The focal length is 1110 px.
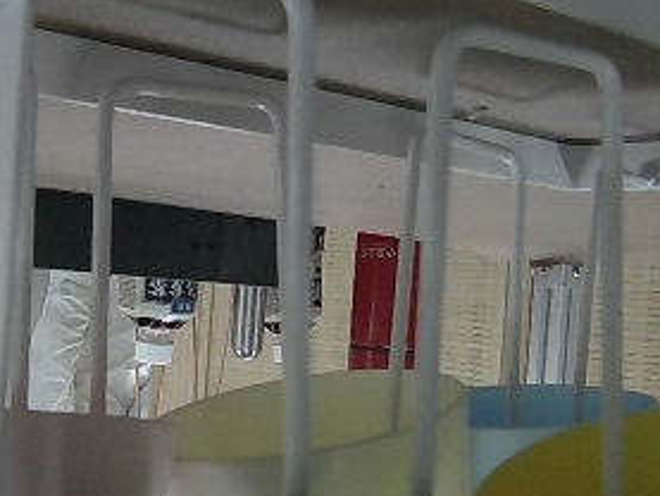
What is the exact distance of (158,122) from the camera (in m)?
0.344

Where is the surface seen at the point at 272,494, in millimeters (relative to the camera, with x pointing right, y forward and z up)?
(-11, 220, -49)

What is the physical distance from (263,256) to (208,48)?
54.3 cm

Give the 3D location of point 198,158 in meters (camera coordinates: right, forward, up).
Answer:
(-0.051, 0.433, 0.035)

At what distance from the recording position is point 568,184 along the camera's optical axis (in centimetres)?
34.4

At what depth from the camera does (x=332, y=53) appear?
0.239 m

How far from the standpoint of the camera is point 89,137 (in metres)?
0.391

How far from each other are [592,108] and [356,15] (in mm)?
100

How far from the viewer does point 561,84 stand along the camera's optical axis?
258mm

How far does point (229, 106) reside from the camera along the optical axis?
0.271 metres

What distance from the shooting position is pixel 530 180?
333mm

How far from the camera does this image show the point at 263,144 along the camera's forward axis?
0.381m

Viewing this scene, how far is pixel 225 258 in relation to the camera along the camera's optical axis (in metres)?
0.754

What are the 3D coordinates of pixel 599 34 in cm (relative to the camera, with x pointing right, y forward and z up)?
(4.9, 21.0, 3.9)
